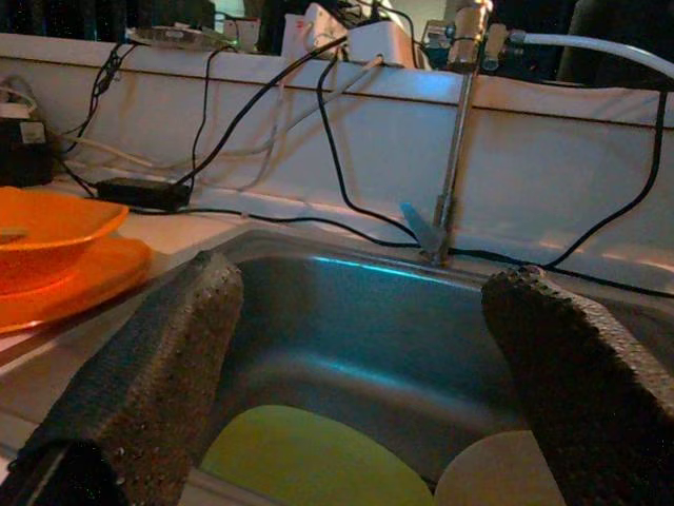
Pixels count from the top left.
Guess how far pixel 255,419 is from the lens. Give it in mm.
465 mm
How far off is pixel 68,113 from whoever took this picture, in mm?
717 mm
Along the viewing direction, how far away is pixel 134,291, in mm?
393 mm
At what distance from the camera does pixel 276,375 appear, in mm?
551 mm
